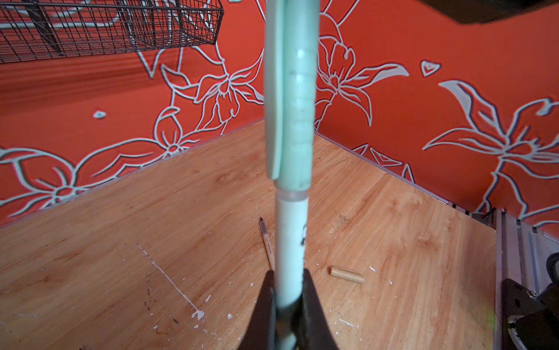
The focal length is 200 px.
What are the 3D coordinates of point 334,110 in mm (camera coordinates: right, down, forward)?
(182, -194, 712)

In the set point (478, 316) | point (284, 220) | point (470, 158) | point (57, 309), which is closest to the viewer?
point (284, 220)

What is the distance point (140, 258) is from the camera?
339mm

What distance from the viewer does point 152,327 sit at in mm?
274

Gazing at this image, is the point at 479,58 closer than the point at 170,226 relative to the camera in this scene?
No

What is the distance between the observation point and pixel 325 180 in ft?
1.73

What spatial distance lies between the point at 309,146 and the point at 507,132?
0.63 meters

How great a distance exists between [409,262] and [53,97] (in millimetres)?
722

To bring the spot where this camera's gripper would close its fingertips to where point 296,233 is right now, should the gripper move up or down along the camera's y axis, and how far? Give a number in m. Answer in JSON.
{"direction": "up", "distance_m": 0.030}

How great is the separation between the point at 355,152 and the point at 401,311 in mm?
494

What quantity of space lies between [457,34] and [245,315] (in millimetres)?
667

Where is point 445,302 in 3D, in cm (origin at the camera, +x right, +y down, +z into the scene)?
(27.3, 21.3, 33.2)

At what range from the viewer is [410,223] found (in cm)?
44.8

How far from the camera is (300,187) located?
6.4cm

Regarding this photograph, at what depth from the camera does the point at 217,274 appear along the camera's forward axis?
1.087ft

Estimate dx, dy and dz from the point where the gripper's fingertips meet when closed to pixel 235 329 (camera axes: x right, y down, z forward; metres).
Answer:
(-0.070, 0.165, 0.187)

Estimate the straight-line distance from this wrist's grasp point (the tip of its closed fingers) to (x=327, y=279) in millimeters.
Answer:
291

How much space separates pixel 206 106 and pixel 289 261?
603mm

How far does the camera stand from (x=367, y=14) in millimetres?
526

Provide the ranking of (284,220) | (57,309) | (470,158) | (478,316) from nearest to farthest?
(284,220), (57,309), (478,316), (470,158)

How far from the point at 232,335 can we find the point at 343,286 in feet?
0.61

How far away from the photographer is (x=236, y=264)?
1.138 feet

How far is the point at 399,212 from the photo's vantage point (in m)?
0.47

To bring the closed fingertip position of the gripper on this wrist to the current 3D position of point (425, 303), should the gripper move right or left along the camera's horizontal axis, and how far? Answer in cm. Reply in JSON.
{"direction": "right", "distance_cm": 23.7}

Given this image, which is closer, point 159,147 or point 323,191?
point 323,191

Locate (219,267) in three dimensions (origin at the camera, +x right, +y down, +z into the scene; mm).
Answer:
(-112, 161, 340)

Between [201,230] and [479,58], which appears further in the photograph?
[479,58]
